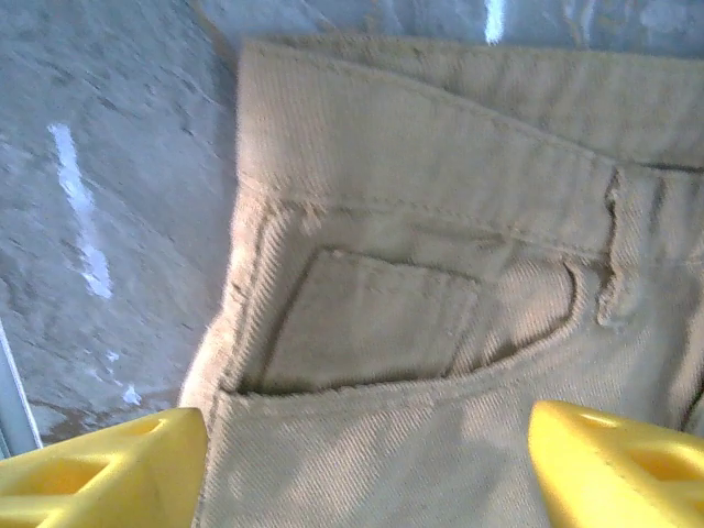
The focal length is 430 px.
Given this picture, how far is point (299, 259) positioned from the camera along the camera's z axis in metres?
0.116

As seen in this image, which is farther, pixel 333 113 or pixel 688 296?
pixel 688 296

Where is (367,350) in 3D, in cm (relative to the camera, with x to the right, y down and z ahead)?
(0.3, 2.8, 14.4)

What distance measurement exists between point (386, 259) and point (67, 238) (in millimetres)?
88

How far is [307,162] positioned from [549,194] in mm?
82

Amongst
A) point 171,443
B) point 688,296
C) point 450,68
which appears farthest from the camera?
point 688,296

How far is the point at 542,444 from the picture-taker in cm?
8.3

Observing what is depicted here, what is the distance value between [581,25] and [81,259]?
15.7 centimetres

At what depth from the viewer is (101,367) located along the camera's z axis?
12.4 centimetres

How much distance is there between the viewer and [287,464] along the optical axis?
14.0cm

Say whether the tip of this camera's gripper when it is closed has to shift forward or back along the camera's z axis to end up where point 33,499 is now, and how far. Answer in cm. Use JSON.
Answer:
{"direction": "back", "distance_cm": 3.4}

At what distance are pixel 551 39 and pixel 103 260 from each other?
142 millimetres

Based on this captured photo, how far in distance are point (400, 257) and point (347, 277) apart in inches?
0.75

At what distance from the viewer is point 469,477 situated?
17.4 cm

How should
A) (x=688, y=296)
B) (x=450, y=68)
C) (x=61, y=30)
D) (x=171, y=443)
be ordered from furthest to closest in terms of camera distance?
(x=688, y=296), (x=450, y=68), (x=61, y=30), (x=171, y=443)

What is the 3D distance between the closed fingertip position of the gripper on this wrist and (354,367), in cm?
5.0

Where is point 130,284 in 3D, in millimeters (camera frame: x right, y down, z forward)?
(-63, 5, 119)

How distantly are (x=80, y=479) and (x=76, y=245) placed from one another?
64mm

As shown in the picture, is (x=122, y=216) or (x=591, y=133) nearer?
(x=122, y=216)

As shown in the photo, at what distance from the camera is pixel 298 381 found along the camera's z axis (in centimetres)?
13.3

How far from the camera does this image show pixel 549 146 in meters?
0.136

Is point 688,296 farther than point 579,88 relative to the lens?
Yes

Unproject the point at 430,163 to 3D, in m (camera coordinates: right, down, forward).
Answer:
(0.022, -0.030, 0.128)

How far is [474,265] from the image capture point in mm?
143

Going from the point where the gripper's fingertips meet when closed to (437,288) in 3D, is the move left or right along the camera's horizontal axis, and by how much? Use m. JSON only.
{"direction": "right", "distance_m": 0.025}

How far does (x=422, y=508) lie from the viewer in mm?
173

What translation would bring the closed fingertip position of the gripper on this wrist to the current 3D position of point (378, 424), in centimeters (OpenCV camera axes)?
(0.6, 2.1, 5.9)
